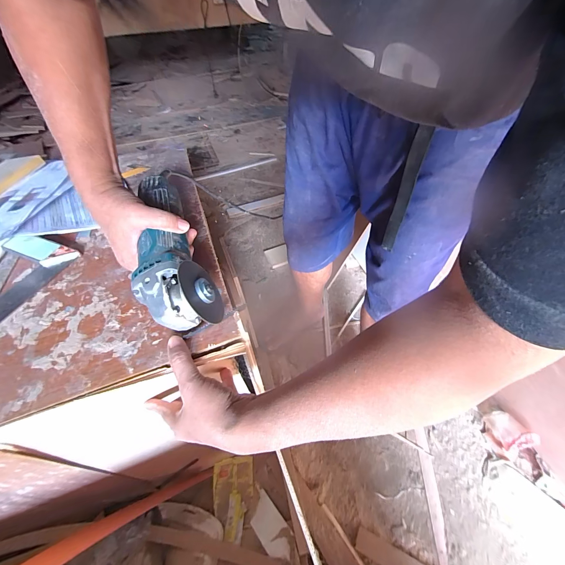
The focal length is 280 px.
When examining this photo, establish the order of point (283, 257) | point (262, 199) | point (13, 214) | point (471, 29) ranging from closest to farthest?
1. point (471, 29)
2. point (13, 214)
3. point (283, 257)
4. point (262, 199)

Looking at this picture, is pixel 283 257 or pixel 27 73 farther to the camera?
pixel 283 257

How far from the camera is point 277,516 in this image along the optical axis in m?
0.643

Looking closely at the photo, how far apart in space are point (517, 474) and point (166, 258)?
93.9cm

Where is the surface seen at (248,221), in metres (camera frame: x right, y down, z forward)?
(-0.170, -0.303, 1.374)

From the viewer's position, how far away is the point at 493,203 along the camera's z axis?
0.144 metres

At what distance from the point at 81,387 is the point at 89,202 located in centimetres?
21.4

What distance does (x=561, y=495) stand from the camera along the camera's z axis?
642mm

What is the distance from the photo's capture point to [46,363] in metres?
0.317

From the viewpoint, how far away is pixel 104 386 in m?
0.302

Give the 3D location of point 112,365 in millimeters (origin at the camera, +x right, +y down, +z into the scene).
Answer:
(-194, 95, 315)

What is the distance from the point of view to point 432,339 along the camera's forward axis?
0.578 ft

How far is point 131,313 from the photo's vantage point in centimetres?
36.1

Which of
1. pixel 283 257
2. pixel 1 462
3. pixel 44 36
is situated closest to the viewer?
pixel 44 36

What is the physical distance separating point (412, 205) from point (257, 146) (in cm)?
163.9

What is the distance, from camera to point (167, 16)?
5.896ft

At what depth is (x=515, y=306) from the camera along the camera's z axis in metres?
0.146

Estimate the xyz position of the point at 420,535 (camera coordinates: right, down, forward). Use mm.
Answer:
(315, 577, 631)

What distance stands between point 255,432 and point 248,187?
59.02 inches

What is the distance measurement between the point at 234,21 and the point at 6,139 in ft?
5.516

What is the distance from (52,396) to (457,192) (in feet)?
1.876

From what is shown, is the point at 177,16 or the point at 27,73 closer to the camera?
the point at 27,73

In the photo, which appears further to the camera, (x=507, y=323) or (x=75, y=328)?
(x=75, y=328)
